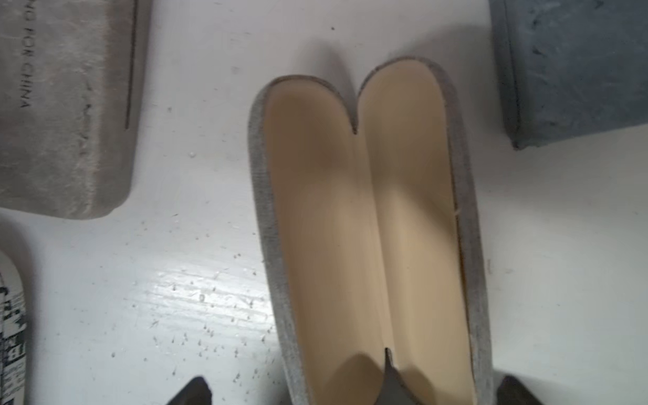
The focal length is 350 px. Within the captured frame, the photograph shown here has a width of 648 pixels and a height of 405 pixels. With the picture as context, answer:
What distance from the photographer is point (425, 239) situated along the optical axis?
156 mm

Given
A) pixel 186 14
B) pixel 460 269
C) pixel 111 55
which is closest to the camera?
pixel 460 269

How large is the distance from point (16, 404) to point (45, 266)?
0.073 meters

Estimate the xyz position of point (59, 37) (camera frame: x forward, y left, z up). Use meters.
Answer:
(0.160, 0.114, 0.067)

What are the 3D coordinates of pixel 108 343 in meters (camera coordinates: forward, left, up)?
(0.217, 0.124, -0.076)

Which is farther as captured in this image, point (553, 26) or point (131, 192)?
point (131, 192)

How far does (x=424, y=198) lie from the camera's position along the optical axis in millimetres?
151

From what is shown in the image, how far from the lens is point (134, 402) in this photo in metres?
0.221

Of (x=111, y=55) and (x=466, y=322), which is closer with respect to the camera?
(x=466, y=322)

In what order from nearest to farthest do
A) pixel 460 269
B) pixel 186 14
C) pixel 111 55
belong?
pixel 460 269, pixel 111 55, pixel 186 14

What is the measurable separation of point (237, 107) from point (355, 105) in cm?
6.2

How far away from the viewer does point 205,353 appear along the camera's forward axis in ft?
0.695

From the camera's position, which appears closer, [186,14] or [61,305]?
[186,14]

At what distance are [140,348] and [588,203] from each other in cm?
26.2

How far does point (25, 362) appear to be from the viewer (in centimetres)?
21.4

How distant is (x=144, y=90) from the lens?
0.630 ft

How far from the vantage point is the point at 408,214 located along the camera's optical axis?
0.162m

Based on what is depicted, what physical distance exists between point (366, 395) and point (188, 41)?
19.4 cm

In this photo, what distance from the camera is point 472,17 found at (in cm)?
17.2

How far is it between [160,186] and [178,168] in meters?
0.014

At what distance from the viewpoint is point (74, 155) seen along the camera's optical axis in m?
0.168

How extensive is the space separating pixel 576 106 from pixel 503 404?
0.120m

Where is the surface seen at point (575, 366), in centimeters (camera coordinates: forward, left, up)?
(19.1, -14.3, -8.6)
